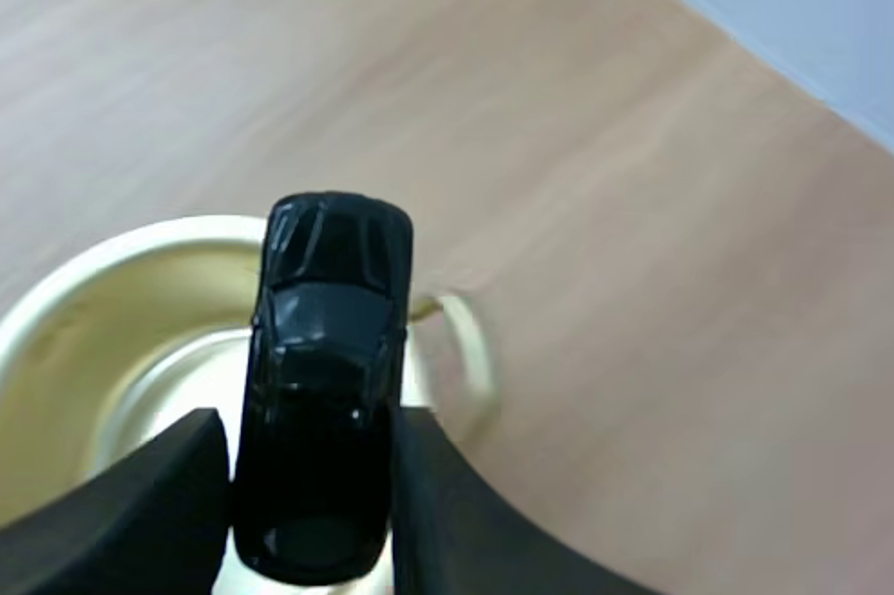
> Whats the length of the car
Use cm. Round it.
7 cm
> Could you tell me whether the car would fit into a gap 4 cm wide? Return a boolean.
true
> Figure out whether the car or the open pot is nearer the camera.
the car
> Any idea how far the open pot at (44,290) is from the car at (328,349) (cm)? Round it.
19 cm
